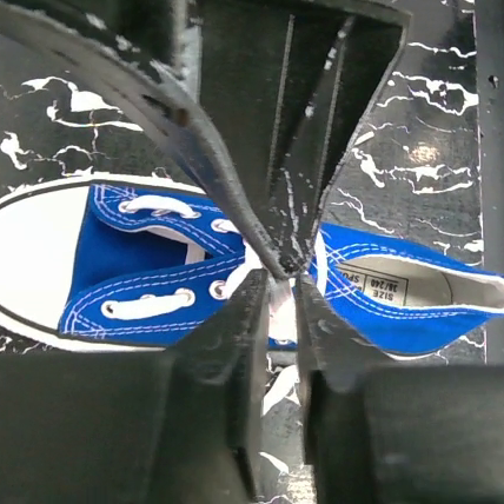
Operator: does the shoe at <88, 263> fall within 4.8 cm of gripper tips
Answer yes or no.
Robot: no
